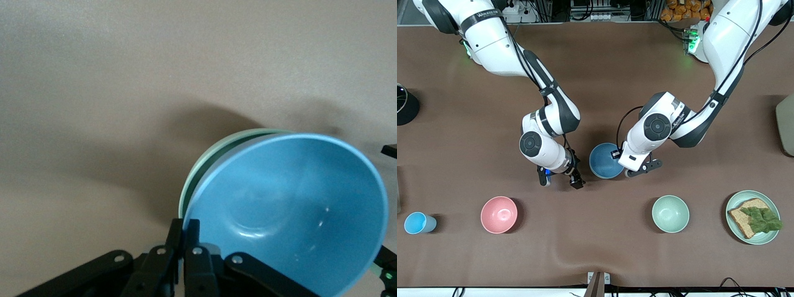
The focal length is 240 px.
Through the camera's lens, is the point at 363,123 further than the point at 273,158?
Yes

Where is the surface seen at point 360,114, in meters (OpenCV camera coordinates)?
(0.155, -0.036, 0.231)

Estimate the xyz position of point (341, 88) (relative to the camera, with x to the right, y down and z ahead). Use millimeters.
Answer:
(130, -58, 221)

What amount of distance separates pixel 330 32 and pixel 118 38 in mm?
179

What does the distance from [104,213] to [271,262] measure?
6.32 inches

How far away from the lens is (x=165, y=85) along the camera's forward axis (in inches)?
8.08

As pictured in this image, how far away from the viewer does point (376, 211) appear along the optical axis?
5.80 inches

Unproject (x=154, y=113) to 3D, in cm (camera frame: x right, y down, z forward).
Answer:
(-4.1, -3.3, 21.2)

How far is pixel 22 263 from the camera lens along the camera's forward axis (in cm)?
24.5

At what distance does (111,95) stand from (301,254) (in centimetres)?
20.2

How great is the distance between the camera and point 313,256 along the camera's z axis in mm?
182

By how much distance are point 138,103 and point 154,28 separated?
62mm

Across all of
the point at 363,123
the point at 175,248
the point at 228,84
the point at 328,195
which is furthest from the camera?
the point at 363,123

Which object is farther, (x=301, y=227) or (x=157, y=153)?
(x=157, y=153)

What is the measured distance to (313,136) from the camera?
0.131 m

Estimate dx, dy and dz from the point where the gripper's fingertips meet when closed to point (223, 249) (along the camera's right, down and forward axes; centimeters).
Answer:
(2.9, 1.7, 2.9)

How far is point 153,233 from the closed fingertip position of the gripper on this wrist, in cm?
9.5

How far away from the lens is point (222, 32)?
7.75 inches

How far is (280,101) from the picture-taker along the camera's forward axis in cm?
21.9

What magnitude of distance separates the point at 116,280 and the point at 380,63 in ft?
0.881

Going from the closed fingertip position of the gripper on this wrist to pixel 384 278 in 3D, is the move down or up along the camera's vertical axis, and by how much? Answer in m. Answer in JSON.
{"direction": "down", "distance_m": 0.039}

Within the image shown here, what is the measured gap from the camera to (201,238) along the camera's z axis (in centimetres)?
18.2

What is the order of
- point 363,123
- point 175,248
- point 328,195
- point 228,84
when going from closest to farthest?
point 175,248, point 328,195, point 228,84, point 363,123

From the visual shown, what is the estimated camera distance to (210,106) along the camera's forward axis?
0.214 m

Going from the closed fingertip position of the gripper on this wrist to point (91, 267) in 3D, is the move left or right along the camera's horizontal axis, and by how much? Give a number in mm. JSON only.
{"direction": "left", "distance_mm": 37}

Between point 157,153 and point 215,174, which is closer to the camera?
point 215,174

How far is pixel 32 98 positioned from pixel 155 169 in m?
0.119
